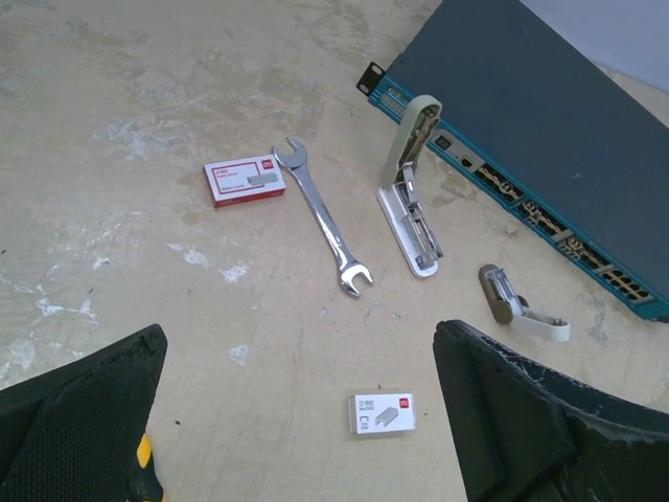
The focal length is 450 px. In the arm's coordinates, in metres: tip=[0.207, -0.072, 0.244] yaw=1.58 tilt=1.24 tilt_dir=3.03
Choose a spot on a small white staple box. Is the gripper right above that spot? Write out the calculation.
Small white staple box: pixel (245, 180)
Going straight down, the gripper lands at: (218, 393)
Offset right in the image ≈ 0.004 m
Offset up in the image ≈ 0.185 m
Image right, in the arm's axes = (cos(yaw), sin(yaw)) = (cos(1.58), sin(1.58)) = (-0.009, 1.000)
Image up, in the arm's axes = (-sin(yaw), cos(yaw)) = (-1.000, -0.009)
Move = offset right × image right + offset up × image up = 0.004 × (-0.009, 1.000) + 0.185 × (-1.000, -0.009) = (-0.185, 0.002) m
Target = tip + move = (0.207, -0.072) + (-0.185, 0.002) = (0.022, -0.070) m
Distance to move = √((-0.185)² + 0.002²) = 0.185 m
Lined up (within 0.02 m)? 0.185 ≥ 0.02, so no
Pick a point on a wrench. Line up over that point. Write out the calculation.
Wrench: pixel (295, 162)
Going straight down, the gripper lands at: (218, 393)
Offset right in the image ≈ 0.052 m
Offset up in the image ≈ 0.222 m
Image right, in the arm's axes = (cos(yaw), sin(yaw)) = (cos(1.58), sin(1.58)) = (-0.009, 1.000)
Image up, in the arm's axes = (-sin(yaw), cos(yaw)) = (-1.000, -0.009)
Move = offset right × image right + offset up × image up = 0.052 × (-0.009, 1.000) + 0.222 × (-1.000, -0.009) = (-0.222, 0.050) m
Target = tip + move = (0.207, -0.072) + (-0.222, 0.050) = (-0.015, -0.022) m
Distance to move = √((-0.222)² + 0.050²) = 0.228 m
Lined up already (within 0.02 m)? 0.228 ≥ 0.02, so no
